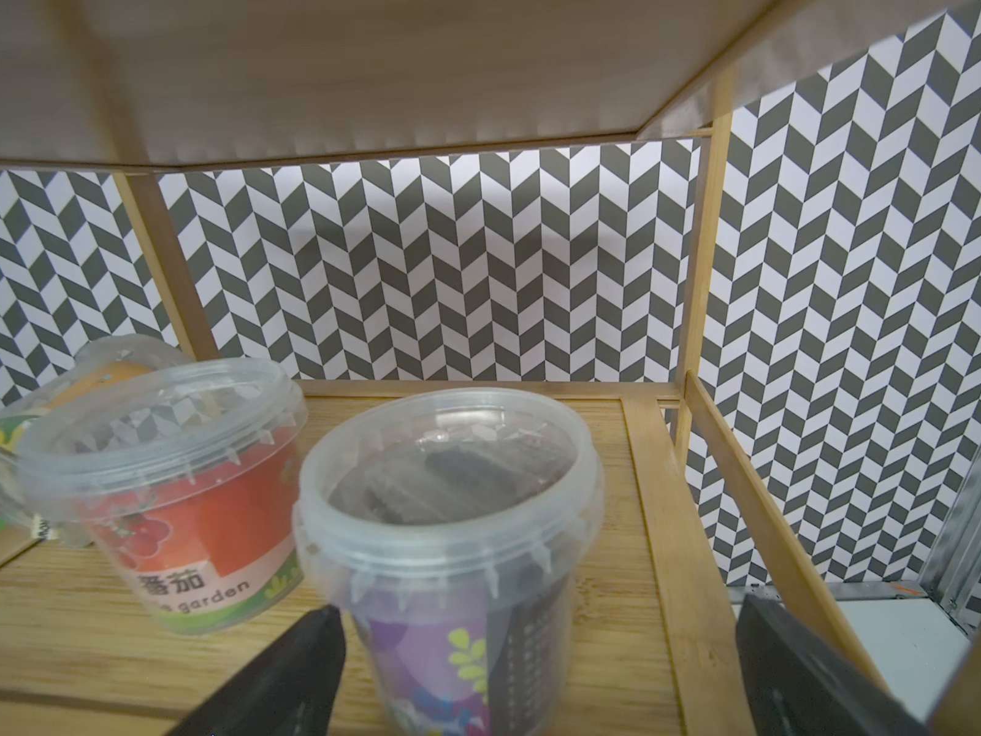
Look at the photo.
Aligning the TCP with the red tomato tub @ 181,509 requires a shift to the left.
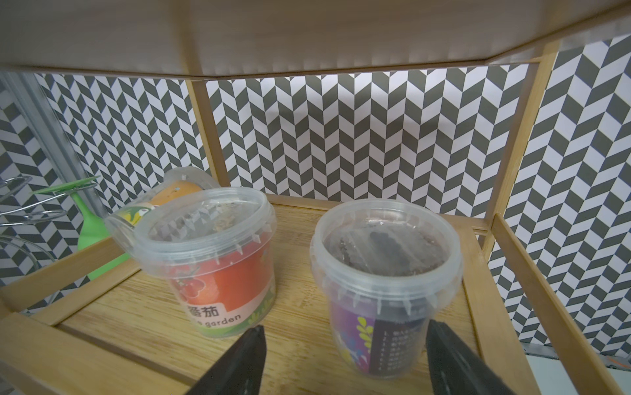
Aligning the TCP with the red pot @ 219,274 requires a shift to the left.
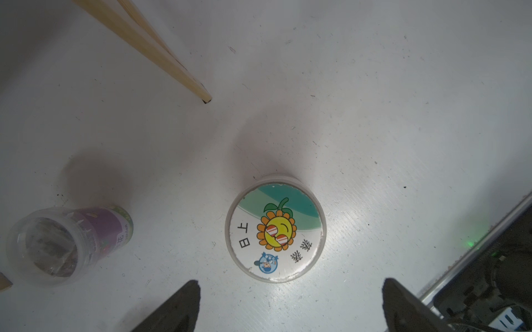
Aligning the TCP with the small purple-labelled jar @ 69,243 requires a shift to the left.
